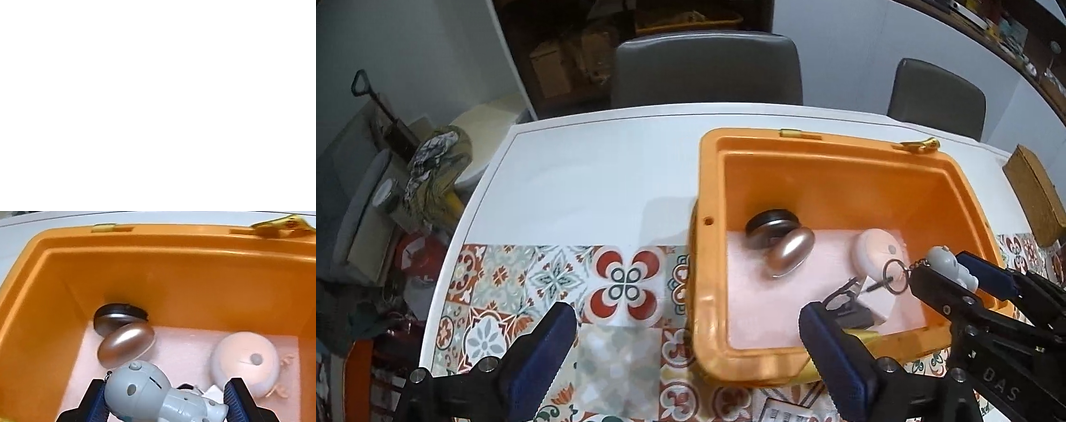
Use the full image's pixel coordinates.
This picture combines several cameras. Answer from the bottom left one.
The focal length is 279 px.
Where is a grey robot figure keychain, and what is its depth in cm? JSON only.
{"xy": [162, 406], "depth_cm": 10.3}
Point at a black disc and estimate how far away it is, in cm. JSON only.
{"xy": [117, 316], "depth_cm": 28.3}
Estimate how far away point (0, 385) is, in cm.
19.4
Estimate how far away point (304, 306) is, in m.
0.246
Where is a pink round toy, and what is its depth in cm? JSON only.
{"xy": [246, 361], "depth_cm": 25.2}
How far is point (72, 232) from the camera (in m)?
0.241
